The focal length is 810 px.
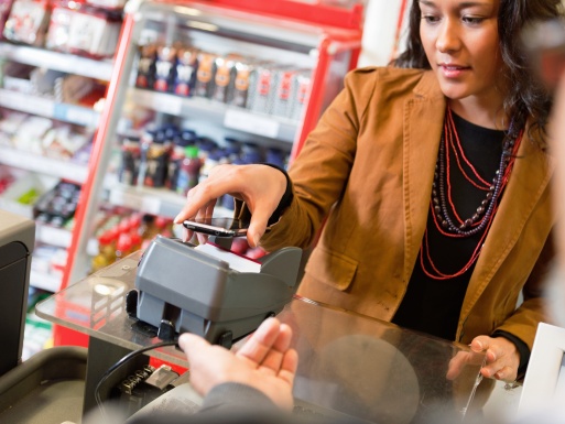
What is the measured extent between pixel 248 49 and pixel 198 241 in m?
2.15

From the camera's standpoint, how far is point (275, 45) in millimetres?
3493

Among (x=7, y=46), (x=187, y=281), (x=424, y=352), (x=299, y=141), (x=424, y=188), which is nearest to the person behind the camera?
(x=187, y=281)

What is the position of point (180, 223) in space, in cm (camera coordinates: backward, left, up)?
(-146, 18, -2)

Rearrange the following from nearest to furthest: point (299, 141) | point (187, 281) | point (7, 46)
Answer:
point (187, 281) → point (299, 141) → point (7, 46)

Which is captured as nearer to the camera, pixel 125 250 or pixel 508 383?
pixel 508 383

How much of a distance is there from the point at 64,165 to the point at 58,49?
484 mm

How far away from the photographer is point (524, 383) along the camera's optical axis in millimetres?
1364

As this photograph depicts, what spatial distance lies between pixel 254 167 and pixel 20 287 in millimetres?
501

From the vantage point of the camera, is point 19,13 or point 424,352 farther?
point 19,13

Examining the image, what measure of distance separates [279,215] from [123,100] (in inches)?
69.2

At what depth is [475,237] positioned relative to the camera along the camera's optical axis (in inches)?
75.1

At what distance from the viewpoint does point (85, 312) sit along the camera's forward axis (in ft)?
4.38

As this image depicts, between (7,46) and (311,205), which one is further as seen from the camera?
(7,46)

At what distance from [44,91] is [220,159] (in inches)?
36.7

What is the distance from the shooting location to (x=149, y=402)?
1364mm

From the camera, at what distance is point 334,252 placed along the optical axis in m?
1.97

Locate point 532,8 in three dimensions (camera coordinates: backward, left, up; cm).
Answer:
(-171, -53, 44)

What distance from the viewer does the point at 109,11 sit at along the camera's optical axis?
3.47 m

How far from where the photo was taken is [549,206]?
1.90m

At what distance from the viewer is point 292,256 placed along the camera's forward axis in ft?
4.58

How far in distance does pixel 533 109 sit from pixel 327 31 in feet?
4.79

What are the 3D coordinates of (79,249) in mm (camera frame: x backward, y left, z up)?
(-3380, 830, -154)
